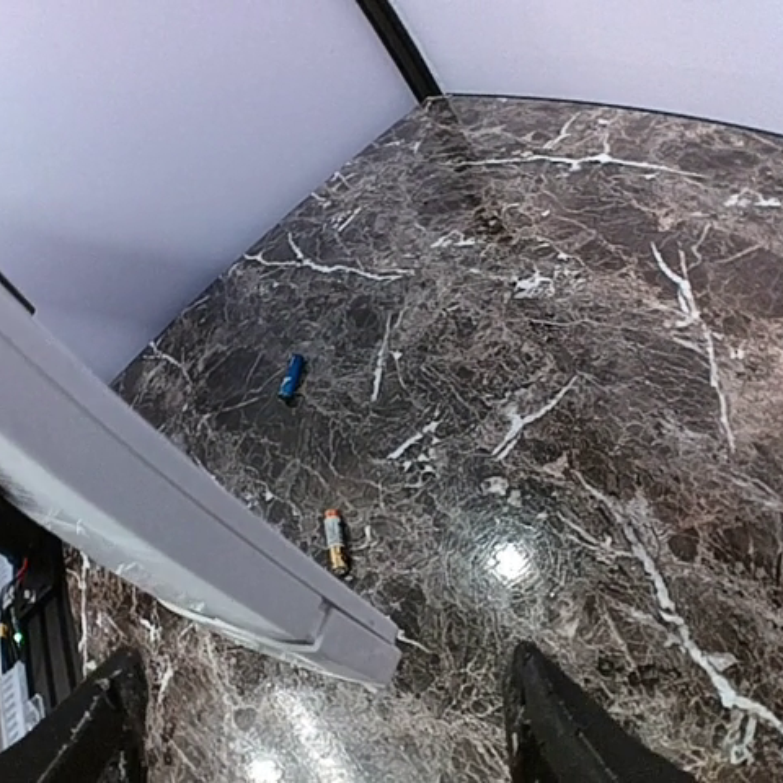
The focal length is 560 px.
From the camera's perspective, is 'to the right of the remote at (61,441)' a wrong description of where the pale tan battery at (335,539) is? no
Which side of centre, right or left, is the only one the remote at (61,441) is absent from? right
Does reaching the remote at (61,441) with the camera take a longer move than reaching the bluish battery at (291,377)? no
